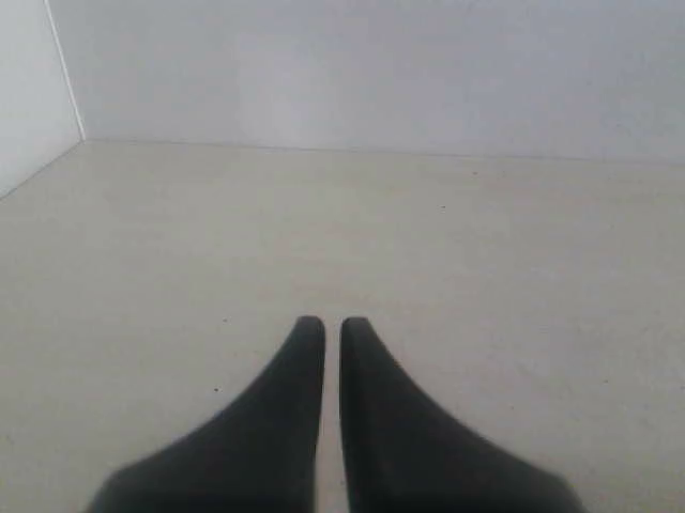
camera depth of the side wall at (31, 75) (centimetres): 59.7
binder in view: No.
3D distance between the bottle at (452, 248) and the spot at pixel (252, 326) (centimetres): Not in frame.
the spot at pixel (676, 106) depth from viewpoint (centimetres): 59.2
